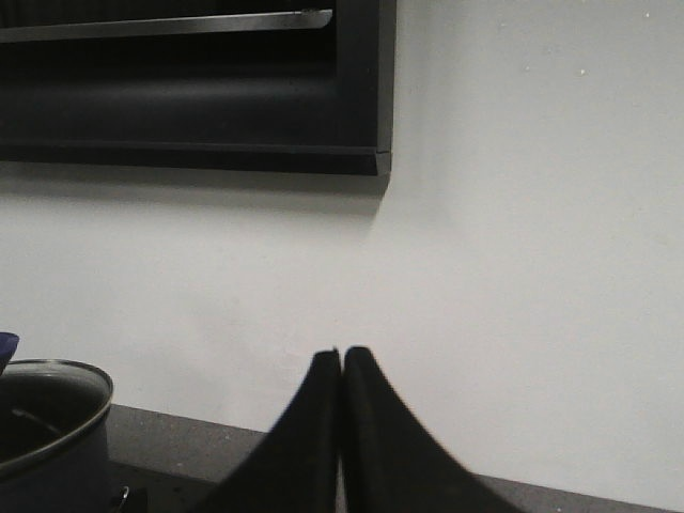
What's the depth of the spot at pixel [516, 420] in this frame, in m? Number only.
0.516
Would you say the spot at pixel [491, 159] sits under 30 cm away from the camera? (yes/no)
no
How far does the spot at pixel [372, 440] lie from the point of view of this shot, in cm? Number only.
7.7
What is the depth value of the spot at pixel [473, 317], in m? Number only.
0.507
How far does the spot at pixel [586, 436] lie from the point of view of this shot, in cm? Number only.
50.0
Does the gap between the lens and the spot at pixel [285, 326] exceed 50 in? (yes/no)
no
